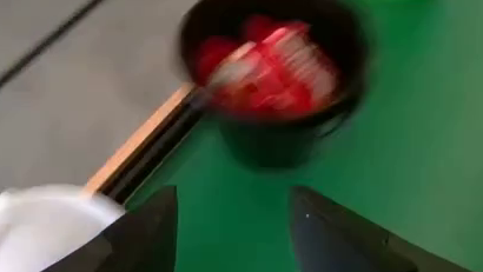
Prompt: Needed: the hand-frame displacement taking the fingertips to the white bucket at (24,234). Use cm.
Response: The fingertips need to go 13.4 cm left, 9.8 cm down and 12.7 cm forward.

